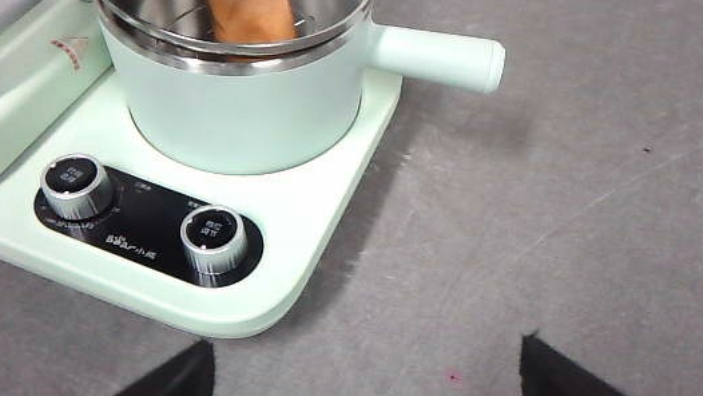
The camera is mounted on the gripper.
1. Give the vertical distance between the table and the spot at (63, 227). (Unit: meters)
0.057
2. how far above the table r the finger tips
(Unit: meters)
0.224
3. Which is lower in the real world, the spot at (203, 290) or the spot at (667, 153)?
spot at (667, 153)
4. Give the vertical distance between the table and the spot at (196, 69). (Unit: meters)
0.136
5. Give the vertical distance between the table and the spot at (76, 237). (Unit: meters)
0.056
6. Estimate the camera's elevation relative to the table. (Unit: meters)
0.341
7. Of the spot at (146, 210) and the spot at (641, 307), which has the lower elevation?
spot at (641, 307)
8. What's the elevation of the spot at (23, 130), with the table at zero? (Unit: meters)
0.071
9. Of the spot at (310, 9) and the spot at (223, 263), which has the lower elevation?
spot at (223, 263)
